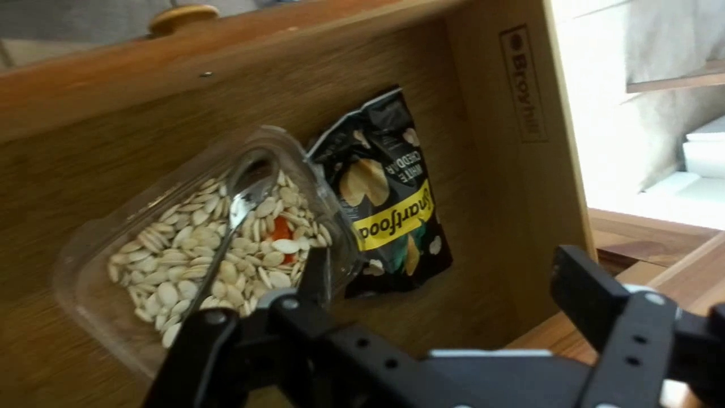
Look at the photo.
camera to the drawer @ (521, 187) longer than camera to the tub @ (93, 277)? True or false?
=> True
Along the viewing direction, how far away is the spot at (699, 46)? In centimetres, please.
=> 161.8 centimetres
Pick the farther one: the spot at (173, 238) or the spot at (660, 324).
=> The spot at (173, 238)
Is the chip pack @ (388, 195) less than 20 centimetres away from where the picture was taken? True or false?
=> False
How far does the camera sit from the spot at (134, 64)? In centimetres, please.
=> 20.7 centimetres
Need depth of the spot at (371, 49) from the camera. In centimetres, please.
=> 38.2 centimetres
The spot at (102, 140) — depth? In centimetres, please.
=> 30.5 centimetres
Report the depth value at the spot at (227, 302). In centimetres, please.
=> 31.9 centimetres
